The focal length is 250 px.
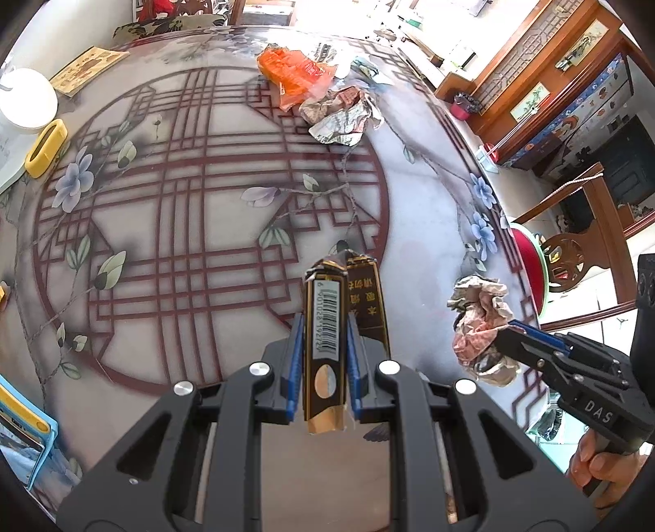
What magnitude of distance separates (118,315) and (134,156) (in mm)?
171

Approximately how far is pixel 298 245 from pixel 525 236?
2.002 ft

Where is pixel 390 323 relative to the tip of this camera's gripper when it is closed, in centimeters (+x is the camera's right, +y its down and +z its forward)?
(6.0, 2.6, 8.9)

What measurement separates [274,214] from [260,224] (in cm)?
1.7

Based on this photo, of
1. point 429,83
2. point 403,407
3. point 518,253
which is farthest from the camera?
point 429,83

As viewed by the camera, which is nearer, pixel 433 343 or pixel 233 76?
pixel 433 343

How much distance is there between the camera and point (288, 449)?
0.514 feet

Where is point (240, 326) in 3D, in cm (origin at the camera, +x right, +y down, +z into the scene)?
(-6.6, 5.4, 18.3)

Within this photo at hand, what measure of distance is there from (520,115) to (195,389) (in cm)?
267.2

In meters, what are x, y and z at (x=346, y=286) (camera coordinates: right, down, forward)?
(0.009, 0.012, 0.107)

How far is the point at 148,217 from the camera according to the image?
0.619ft

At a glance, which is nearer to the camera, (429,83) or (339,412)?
(339,412)

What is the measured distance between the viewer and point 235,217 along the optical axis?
0.21 meters

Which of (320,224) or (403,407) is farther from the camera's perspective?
(320,224)

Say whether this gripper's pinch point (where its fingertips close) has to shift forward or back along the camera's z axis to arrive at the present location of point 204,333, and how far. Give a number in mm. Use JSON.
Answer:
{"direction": "forward", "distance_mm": 43}

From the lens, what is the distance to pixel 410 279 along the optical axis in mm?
242

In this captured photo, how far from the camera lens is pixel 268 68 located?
0.25 m

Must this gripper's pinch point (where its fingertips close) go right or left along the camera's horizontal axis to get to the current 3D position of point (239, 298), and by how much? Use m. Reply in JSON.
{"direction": "left", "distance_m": 0.068}

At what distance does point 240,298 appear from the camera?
0.19 m

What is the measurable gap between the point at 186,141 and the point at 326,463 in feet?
1.13

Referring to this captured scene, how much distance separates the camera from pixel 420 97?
0.40 meters

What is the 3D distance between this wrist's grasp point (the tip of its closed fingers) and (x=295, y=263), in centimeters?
9.2

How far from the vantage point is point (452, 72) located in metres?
1.76

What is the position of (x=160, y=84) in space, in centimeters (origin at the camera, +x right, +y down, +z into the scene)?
(-24.5, -25.6, 24.7)

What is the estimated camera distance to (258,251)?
0.21m

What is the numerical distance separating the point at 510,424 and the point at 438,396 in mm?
30

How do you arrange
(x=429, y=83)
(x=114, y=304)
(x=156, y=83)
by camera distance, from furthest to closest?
1. (x=429, y=83)
2. (x=156, y=83)
3. (x=114, y=304)
